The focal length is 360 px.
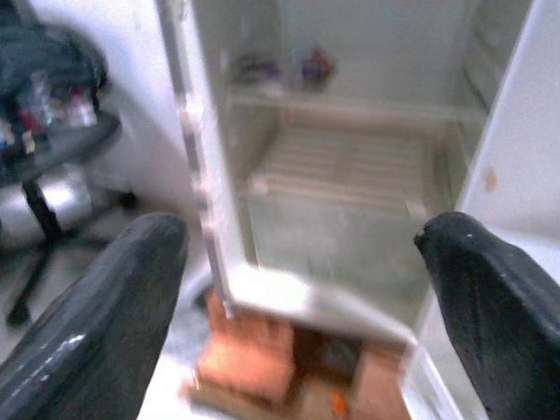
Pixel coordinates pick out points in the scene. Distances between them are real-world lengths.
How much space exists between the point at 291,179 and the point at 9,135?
64.4 cm

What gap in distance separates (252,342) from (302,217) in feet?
1.151

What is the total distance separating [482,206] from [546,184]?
0.159ft

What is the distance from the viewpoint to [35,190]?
1017 millimetres

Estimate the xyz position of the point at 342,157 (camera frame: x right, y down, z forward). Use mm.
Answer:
(118, -100, 689)

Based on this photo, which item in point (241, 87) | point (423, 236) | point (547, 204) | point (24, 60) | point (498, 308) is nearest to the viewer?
point (498, 308)

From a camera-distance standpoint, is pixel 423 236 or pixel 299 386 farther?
pixel 299 386

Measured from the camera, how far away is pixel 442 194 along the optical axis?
0.591 m

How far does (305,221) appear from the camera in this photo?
670 millimetres

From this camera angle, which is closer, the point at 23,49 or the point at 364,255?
the point at 364,255

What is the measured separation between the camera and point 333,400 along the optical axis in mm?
793

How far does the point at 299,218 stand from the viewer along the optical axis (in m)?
0.671

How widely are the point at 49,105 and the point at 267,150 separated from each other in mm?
561

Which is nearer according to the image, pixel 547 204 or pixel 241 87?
pixel 547 204

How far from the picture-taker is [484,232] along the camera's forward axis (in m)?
0.081

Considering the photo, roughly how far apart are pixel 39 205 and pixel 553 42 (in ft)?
3.925

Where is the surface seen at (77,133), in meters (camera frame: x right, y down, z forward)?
(-0.496, -0.187, 0.871)

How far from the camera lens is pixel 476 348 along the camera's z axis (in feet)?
0.247

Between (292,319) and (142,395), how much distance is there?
0.662 meters

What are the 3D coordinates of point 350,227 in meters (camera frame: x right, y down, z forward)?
(0.125, 0.031, 0.644)

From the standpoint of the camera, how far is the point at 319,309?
70.5cm

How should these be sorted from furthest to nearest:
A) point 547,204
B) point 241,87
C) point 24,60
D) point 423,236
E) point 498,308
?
point 24,60
point 241,87
point 547,204
point 423,236
point 498,308

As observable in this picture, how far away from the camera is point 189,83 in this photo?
1.534ft
